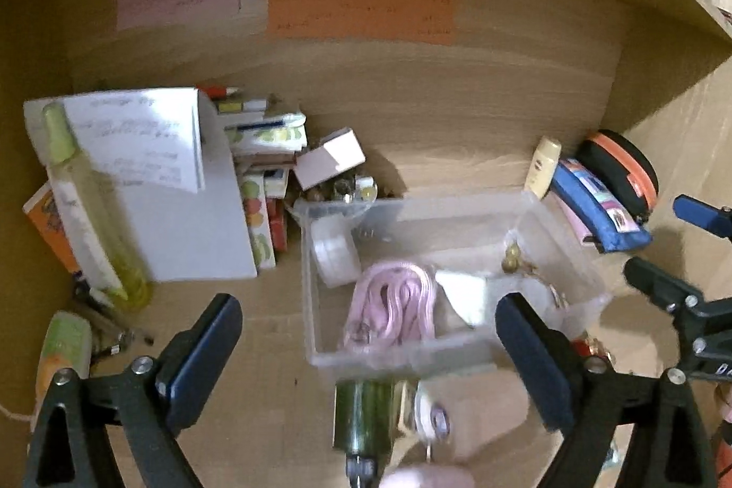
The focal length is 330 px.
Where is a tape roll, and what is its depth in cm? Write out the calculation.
Location: (336, 254)
Edges: (325, 216), (343, 284)
Size in the image = sqrt((343 - 325)^2 + (284 - 216)^2) = 70 px
Physical size: about 6.2 cm
Depth = focal length * physical size / size in the image = 330 * 6.2 / 70 = 29.2 cm
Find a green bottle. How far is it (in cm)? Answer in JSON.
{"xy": [111, 271], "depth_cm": 22.5}
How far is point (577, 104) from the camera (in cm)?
42.3
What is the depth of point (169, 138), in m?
0.17
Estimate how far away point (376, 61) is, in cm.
34.1
